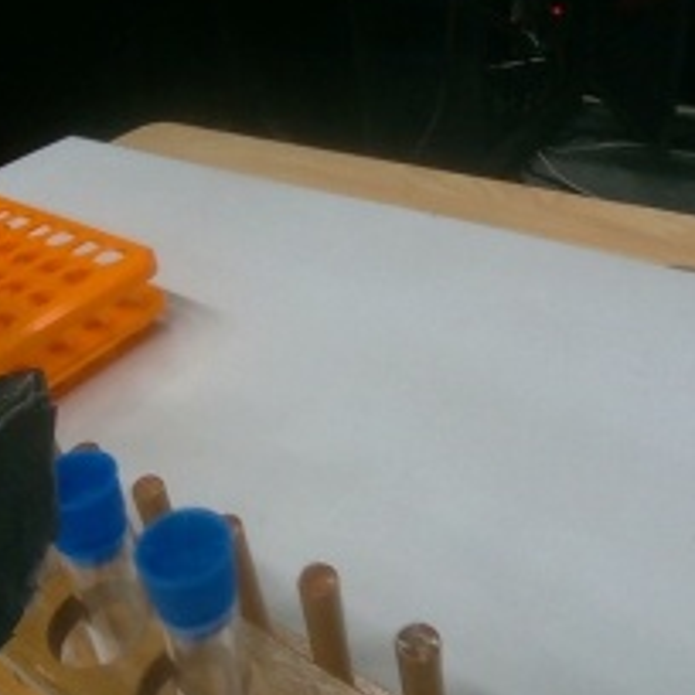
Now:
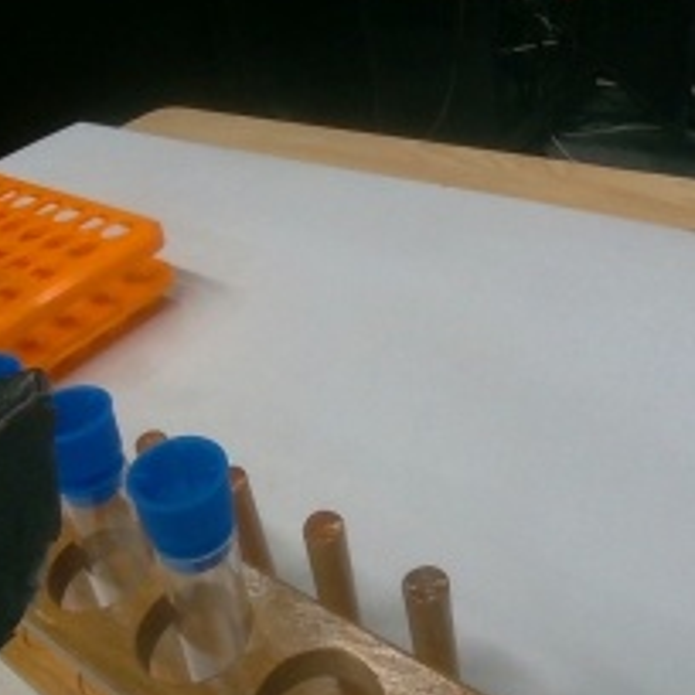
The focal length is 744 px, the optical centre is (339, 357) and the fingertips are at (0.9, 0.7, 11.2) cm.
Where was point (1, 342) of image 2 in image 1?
out of view
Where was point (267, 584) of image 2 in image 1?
[264, 641]
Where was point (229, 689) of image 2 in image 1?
out of view
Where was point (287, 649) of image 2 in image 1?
out of view
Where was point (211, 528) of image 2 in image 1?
[214, 600]
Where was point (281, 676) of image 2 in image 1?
out of view
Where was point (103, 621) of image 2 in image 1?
[104, 679]
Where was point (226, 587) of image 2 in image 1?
[225, 648]
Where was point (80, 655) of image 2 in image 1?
out of view
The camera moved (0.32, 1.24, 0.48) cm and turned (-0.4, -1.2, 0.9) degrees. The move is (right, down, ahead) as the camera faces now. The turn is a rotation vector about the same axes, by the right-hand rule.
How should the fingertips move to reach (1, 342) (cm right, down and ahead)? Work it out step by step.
In image 1: out of view, so can't triangulate
Estimated depth ~ 32.6 cm
Right of the camera = (x - centre x) * depth / focal length = (1 - 339) * 32.6 / 744 = -14.8 cm
Down from the camera = (y - centre y) * depth / focal length = (342 - 357) * 32.6 / 744 = -0.7 cm
Offset = (right, down, depth) - fingertips = (-14.8, -0.7, 32.6) - (0.9, 0.7, 11.2) = (-15.7, -1.4, 21.4) cm
Between the fingers? no
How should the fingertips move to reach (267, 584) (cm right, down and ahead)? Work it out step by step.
In image 1: (264, 641)
Lens distortion: small
With the camera's turn undone = (264, 641) rotated by (0.4, 1.2, -0.9) degrees = (284, 636)
Shift in y = 636 - 584 = 52 px
Pixels from centre = 636 - 357 = 279 px
Depth = (focal length * move down - pixels from centre * move ahead) / shift = (744 * 1.24 - 279 * 0.48) / 52 = (922.56 - 133.92) / 52 = 788.64 / 52 = 15.2 cm
Right of the camera = (x - centre x) * depth / focal length = (267 - 339) * 15.2 / 744 = -1.5 cm
Down from the camera = (y - centre y) * depth / focal length = (584 - 357) * 15.2 / 744 = 4.6 cm
Offset = (right, down, depth) - fingertips = (-1.5, 4.6, 15.2) - (0.9, 0.7, 11.2) = (-2.4, 3.9, 4.0) cm
Between the fingers? no
